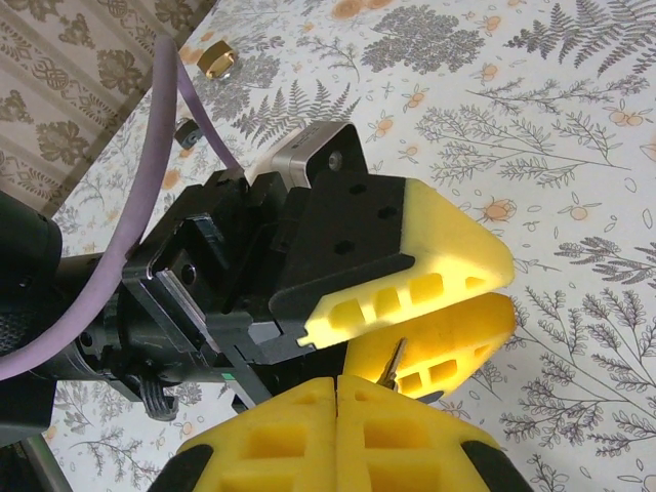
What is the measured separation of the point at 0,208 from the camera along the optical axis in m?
0.127

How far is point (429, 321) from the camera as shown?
133 mm

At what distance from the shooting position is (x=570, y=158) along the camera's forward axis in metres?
0.269

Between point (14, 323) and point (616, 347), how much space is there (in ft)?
0.900

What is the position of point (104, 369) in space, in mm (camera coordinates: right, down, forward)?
(-82, 45, 144)

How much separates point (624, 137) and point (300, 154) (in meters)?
0.225

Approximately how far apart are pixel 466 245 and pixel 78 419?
0.401 meters

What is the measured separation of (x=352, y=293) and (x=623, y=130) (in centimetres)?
26.2

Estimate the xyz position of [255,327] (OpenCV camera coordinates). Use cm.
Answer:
(-2.0, 2.1, 10.4)

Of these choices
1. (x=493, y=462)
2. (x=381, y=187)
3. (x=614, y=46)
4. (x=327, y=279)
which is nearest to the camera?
(x=493, y=462)

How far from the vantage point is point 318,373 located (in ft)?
0.449

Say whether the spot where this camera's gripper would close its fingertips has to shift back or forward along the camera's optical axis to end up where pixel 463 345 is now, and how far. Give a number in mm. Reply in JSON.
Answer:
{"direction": "forward", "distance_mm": 33}

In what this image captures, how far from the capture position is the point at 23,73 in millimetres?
538

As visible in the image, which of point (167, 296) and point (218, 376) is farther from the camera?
point (218, 376)

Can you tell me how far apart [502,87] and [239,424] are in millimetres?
332

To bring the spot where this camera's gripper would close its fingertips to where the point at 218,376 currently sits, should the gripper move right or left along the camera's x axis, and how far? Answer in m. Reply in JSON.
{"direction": "left", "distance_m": 0.038}

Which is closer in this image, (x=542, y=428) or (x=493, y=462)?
(x=493, y=462)

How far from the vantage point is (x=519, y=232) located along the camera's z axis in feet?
0.862

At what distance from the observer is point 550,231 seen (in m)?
0.254

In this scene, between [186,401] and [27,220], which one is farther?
[186,401]

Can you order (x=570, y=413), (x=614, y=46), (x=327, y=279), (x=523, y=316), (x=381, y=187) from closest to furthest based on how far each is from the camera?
(x=327, y=279), (x=381, y=187), (x=570, y=413), (x=523, y=316), (x=614, y=46)

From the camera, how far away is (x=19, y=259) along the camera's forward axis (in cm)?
12.9

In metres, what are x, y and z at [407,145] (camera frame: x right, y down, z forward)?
(0.064, -0.084, 0.335)

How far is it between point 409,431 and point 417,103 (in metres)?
0.326

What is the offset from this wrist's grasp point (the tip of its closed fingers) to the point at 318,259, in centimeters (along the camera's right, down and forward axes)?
(-0.5, -3.2, 1.2)

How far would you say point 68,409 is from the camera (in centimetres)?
37.3

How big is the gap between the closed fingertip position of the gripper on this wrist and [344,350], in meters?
0.046
